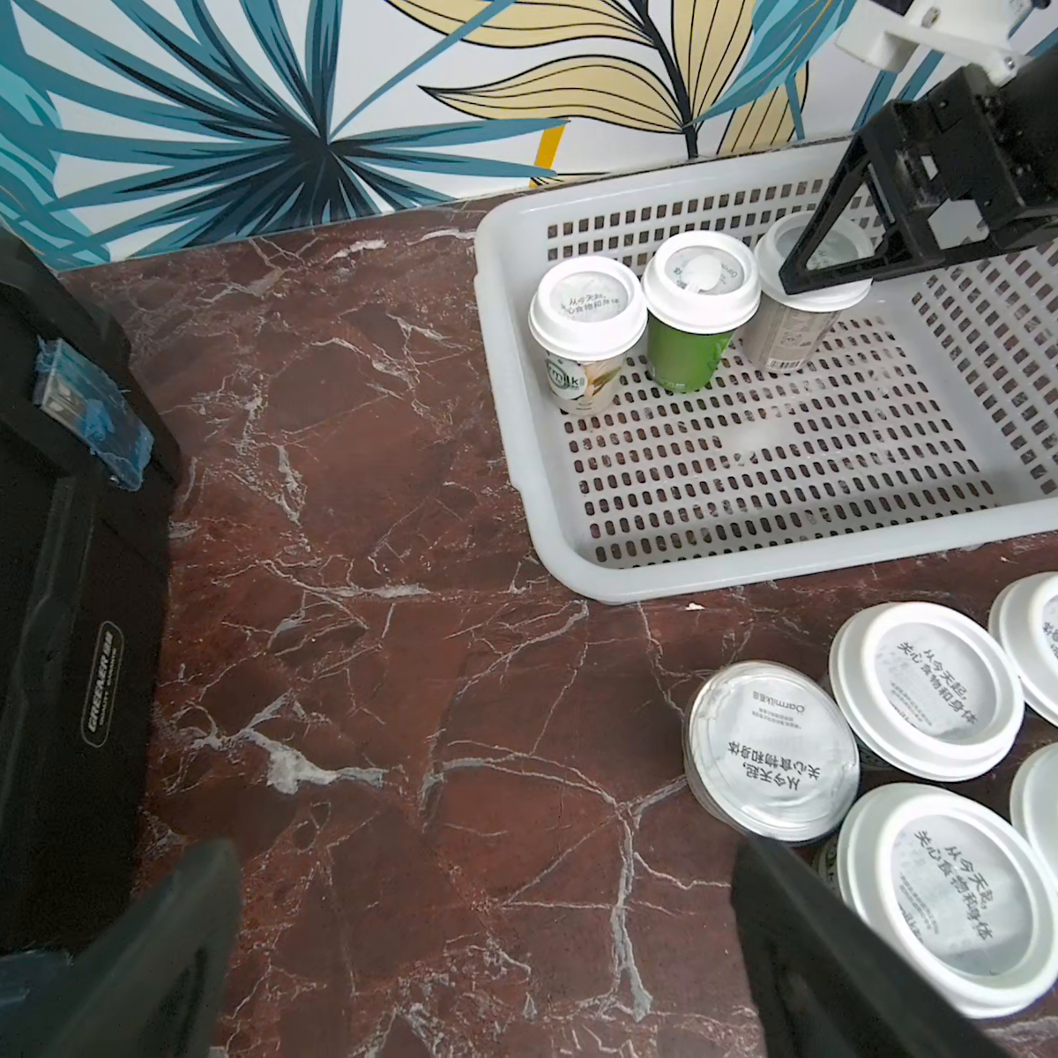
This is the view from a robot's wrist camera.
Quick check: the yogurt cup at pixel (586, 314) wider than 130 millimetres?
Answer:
no
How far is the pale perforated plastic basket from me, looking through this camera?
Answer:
approx. 368 millimetres
